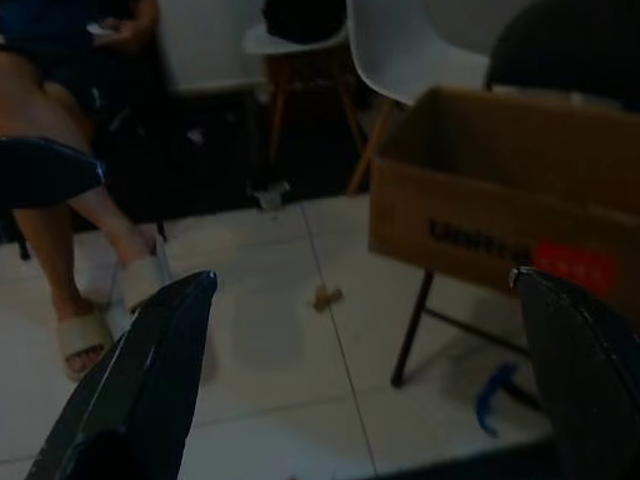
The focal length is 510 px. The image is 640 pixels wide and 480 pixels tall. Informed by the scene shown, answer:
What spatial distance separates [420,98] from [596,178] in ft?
1.004

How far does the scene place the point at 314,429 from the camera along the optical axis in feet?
3.037

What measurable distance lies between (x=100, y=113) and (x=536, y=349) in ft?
3.975

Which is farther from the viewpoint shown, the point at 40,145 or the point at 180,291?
the point at 40,145

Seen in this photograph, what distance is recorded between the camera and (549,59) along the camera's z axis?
0.820m

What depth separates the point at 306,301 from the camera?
1.184 meters

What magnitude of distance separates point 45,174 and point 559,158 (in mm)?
794

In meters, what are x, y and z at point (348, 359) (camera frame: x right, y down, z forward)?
(0.058, 0.241, 1.044)

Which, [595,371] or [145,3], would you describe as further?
[145,3]

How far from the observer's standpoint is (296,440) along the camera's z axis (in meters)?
0.914

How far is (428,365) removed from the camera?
1.016 m

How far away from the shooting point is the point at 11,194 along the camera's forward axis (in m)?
0.176

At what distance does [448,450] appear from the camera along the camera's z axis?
0.877 meters

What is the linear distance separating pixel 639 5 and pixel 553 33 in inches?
5.00

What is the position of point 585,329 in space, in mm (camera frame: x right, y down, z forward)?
(43, 14, 81)

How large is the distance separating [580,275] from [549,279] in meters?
0.539

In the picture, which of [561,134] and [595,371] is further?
[561,134]

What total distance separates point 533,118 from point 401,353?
1.578ft

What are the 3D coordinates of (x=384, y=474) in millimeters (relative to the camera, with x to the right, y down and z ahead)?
(107, 384, 853)

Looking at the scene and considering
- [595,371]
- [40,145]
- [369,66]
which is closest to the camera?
[595,371]

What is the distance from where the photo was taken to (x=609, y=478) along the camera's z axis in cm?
7.5

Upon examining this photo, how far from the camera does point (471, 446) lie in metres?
0.878

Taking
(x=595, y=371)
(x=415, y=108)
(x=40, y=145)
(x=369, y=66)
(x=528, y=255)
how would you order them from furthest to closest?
1. (x=369, y=66)
2. (x=415, y=108)
3. (x=528, y=255)
4. (x=40, y=145)
5. (x=595, y=371)
